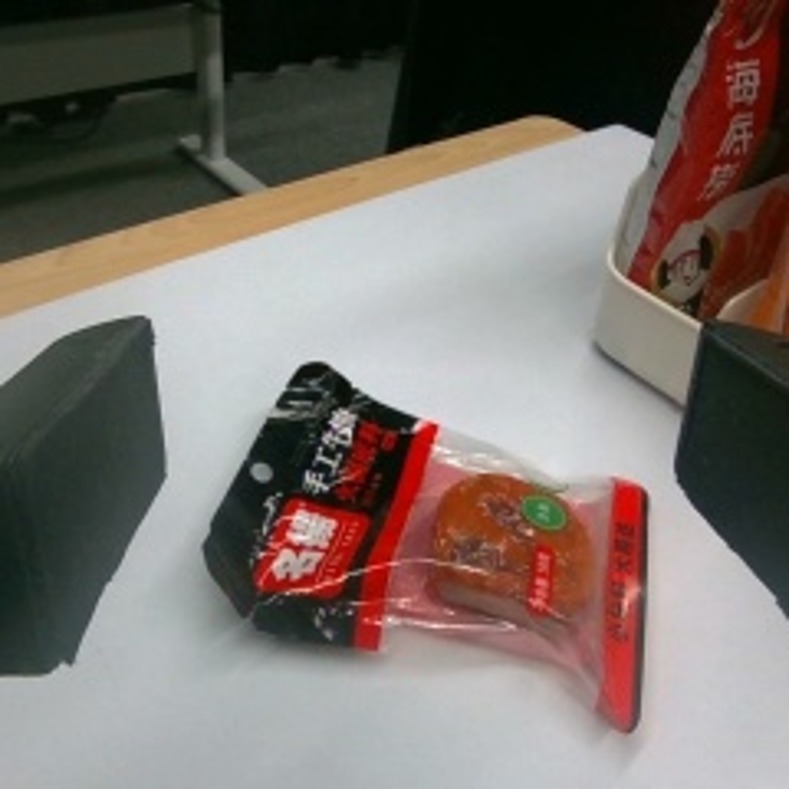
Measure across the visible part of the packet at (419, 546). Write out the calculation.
Physical size ≈ 15.1 cm
Edge pixels: (237, 476), (642, 632)
Size in the image = sqrt((642 - 237)^2 + (632 - 476)^2) = 434 px
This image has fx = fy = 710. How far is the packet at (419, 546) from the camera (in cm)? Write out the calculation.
Depth = focal length * physical size / size in the image = 710 * 15.1 / 434 = 24.7 cm
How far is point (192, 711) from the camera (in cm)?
21.6
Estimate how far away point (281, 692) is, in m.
0.223
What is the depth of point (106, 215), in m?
1.661
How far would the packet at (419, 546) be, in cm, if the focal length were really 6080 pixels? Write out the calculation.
Depth = focal length * physical size / size in the image = 6080 * 15.1 / 434 = 211.5 cm
